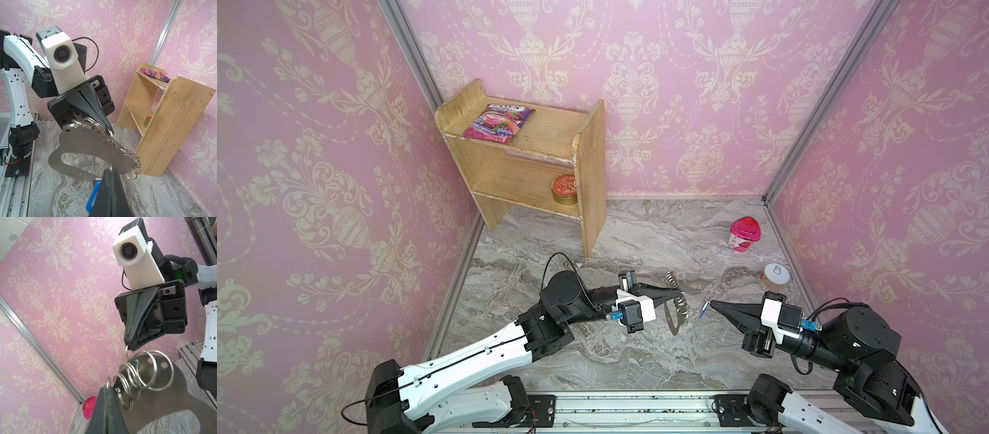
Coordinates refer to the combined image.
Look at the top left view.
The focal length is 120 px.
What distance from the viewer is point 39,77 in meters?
0.299

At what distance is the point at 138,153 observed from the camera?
574mm

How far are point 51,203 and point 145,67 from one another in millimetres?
763

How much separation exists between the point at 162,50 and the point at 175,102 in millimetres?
578

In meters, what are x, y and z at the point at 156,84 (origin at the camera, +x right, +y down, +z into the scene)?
(0.213, -0.099, 0.533)

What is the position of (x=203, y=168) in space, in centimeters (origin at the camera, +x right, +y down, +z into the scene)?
(47.7, 28.1, 60.7)

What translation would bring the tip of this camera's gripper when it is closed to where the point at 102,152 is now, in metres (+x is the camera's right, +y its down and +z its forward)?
(-0.008, -0.001, 0.048)

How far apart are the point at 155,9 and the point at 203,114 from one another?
2.207 feet

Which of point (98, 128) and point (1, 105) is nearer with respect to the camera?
point (98, 128)

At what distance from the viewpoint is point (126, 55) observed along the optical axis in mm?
846

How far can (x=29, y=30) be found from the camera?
1.951 ft

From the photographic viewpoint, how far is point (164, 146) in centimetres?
57.1

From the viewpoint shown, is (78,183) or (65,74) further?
(78,183)

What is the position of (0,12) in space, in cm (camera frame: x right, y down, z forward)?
(-47.2, -39.4, 53.1)

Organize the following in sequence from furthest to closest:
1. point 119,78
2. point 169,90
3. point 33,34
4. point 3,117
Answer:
point 119,78 → point 3,117 → point 33,34 → point 169,90

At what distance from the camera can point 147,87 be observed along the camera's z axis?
0.857 meters

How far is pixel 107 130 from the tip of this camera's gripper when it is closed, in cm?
5.4

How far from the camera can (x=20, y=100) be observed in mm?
434

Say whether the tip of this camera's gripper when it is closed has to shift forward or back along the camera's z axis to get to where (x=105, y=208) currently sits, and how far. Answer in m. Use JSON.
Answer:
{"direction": "back", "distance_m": 0.034}

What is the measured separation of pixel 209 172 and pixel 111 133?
70.6 cm

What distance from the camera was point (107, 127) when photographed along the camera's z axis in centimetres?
14.5

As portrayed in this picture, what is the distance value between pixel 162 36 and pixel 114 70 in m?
0.416

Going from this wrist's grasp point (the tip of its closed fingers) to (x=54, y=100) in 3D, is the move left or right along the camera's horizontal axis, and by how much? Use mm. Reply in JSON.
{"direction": "left", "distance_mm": 84}

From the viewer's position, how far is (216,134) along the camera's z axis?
0.573 meters

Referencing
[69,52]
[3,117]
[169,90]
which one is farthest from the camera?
[3,117]

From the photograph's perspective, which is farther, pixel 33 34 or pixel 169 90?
pixel 33 34

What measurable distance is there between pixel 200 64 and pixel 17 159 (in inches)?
38.32
